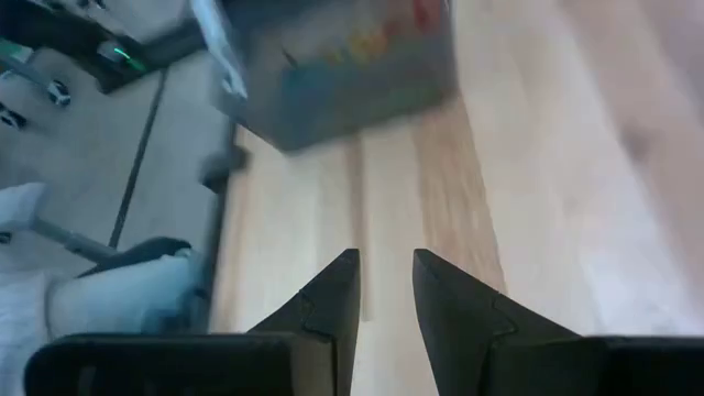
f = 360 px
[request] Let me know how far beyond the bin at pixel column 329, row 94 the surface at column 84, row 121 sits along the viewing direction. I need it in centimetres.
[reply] 207.7 centimeters
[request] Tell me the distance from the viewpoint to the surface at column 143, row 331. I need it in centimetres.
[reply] 59.7 centimeters
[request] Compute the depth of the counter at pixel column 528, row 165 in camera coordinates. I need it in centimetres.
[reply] 24.7 centimeters
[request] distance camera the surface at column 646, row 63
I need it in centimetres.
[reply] 24.4 centimeters
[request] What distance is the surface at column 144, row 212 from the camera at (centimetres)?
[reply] 168.7 centimeters
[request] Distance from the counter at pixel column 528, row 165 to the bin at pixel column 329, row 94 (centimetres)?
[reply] 15.4 centimeters
